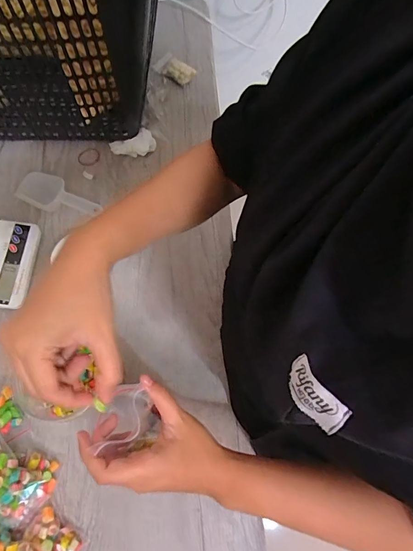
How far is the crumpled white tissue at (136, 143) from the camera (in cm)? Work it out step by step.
Endpoints: (111, 153), (152, 133)
Real size ≈ 7.5 cm
Apparent size = √((152 − 111)² + (153 − 133)²) = 46 px
Focal length ≈ 350 px
Depth = focal length × real size ÷ apparent size = 350 × 7.5 ÷ 46 = 57.1 cm
